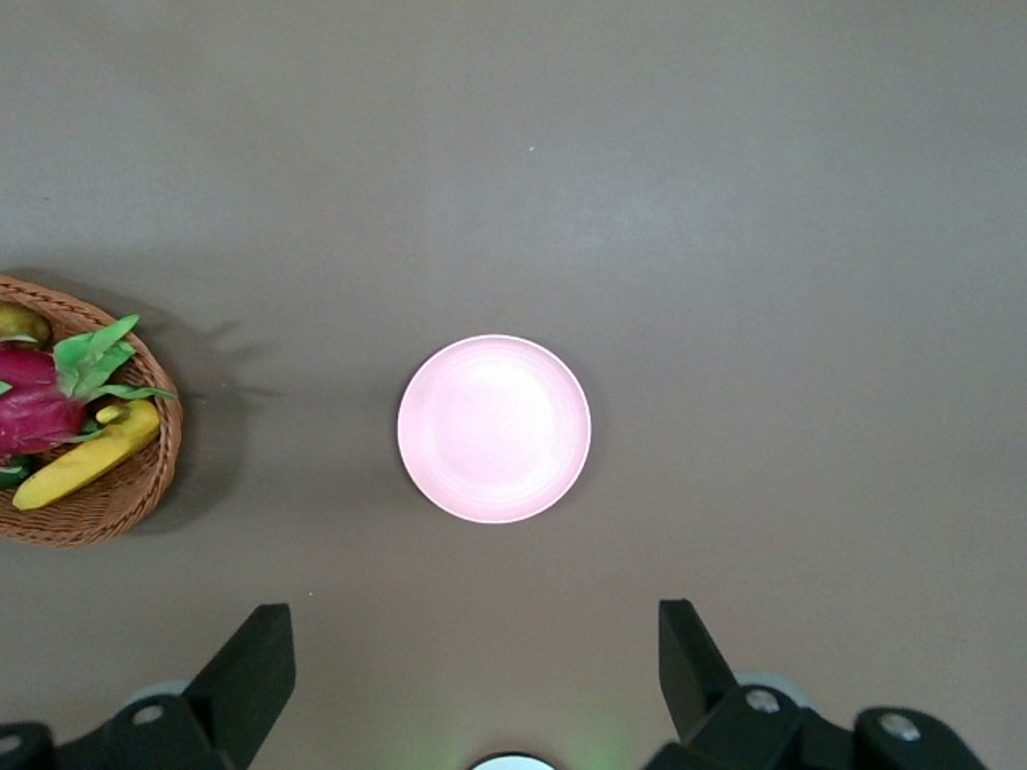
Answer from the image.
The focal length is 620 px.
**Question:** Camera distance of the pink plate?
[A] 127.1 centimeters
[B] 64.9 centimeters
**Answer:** B

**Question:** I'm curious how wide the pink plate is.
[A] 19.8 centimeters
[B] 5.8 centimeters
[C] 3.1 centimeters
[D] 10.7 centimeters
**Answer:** A

